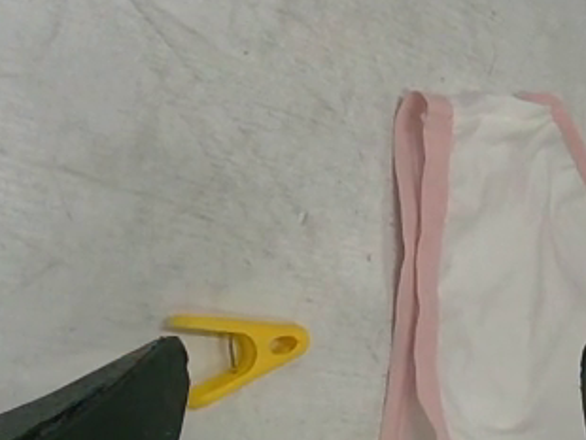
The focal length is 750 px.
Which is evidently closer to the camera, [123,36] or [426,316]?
[123,36]

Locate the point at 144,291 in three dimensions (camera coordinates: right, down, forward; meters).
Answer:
(-0.053, 0.027, 0.283)

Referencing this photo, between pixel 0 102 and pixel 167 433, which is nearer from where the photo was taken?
pixel 167 433

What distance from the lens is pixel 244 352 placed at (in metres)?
0.29

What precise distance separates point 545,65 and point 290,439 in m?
0.25

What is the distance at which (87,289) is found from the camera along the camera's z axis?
0.895 feet

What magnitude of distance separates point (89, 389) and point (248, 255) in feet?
0.62

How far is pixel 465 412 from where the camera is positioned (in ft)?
1.17

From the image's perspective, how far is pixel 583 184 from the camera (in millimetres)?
414

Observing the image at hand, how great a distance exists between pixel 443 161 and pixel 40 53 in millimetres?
174

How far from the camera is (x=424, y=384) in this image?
33.9 centimetres

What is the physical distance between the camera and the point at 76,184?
274 millimetres

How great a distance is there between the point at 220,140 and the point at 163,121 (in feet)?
0.08

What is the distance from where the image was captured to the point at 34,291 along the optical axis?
264 millimetres

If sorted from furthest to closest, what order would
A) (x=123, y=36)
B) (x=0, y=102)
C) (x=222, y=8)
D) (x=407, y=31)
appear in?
(x=407, y=31) → (x=222, y=8) → (x=123, y=36) → (x=0, y=102)

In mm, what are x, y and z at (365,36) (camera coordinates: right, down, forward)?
(34, -83, 341)

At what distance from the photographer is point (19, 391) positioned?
0.852 ft

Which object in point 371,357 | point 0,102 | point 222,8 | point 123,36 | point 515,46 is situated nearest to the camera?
point 0,102

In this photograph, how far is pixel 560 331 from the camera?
0.40 m

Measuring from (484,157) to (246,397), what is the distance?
0.548 feet

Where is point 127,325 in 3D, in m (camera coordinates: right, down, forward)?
(-0.059, 0.039, 0.279)

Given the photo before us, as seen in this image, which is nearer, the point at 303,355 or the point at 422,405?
the point at 303,355

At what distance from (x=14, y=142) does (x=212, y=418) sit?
122 mm
